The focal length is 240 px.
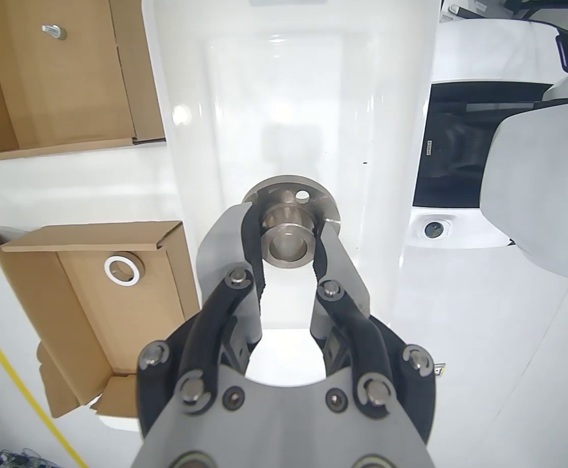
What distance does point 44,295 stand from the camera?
0.329 metres

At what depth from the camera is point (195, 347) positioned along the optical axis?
0.228ft

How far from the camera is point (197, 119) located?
264 millimetres

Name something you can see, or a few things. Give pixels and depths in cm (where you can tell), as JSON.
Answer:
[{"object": "metal flanged bushing", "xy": [283, 248], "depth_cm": 13.6}, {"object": "white ring", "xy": [122, 271]}]

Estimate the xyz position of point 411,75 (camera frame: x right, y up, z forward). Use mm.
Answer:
(132, 164, 241)

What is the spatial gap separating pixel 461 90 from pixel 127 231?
0.746 meters

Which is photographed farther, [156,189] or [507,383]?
[507,383]

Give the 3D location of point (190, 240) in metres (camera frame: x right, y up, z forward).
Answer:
(-0.125, -0.008, 0.323)

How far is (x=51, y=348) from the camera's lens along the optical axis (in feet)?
1.118

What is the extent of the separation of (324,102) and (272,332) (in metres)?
0.328

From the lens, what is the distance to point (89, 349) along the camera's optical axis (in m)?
0.394

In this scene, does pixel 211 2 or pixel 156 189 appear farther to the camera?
pixel 156 189

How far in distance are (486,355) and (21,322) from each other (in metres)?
1.944

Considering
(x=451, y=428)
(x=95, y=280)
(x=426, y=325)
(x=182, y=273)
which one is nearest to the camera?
(x=182, y=273)

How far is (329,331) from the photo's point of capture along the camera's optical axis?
0.086 m

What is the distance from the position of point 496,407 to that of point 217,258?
2.280 meters

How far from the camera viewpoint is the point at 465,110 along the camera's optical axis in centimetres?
59.5

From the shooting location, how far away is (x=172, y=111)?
0.262 metres
